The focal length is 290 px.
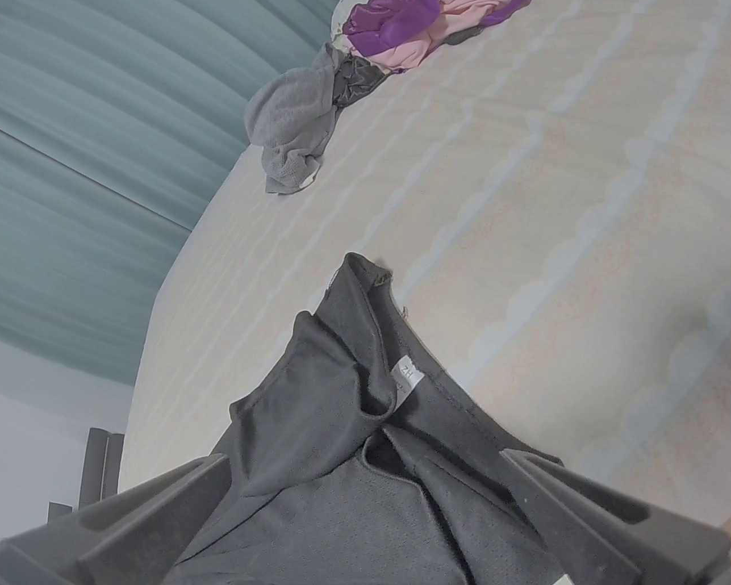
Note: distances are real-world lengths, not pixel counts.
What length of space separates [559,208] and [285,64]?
1.609 m

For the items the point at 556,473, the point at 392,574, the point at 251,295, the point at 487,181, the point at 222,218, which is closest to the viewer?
the point at 556,473

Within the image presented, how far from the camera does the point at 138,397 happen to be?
2.593ft

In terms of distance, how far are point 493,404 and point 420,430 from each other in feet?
0.135

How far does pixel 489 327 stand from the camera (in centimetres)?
15.1

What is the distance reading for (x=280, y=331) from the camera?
0.964 feet

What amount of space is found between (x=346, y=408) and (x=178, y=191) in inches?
67.48

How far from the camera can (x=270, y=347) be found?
0.976 ft

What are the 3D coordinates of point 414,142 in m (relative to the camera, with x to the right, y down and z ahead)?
(0.048, -0.148, 0.273)

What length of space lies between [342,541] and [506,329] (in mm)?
151

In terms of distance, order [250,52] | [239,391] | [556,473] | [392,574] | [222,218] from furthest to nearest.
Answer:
[250,52] → [222,218] → [239,391] → [392,574] → [556,473]

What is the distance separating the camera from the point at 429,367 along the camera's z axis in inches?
6.50

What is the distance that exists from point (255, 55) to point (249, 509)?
1.690m

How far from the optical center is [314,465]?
173 mm

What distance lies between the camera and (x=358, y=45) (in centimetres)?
38.5

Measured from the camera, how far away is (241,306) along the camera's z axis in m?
0.401

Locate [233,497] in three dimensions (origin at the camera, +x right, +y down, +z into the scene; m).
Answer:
(-0.122, 0.189, 0.220)

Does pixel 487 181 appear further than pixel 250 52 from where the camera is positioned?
No

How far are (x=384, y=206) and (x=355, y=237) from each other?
3.8cm

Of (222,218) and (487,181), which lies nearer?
(487,181)

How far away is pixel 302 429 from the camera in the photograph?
192mm

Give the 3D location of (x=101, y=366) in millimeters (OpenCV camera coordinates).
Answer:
(-2164, 568, 1839)

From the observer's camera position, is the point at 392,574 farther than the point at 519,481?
Yes
